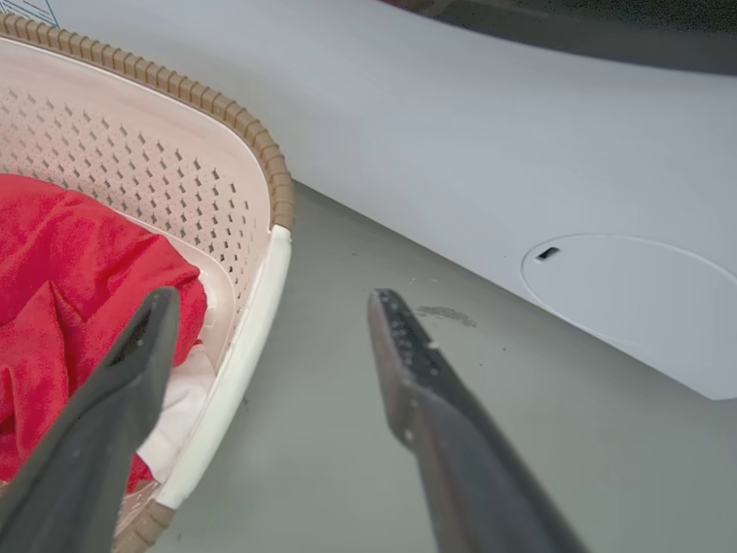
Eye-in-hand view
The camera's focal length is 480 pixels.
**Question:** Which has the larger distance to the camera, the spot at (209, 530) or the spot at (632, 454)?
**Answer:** the spot at (632, 454)

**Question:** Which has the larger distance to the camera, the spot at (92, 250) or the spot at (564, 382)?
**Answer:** the spot at (564, 382)

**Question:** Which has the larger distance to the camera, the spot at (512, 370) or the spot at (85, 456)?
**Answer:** the spot at (512, 370)

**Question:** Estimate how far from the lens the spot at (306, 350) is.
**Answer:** 38.9 cm

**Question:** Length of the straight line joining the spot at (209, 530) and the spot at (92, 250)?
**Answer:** 21.4 cm

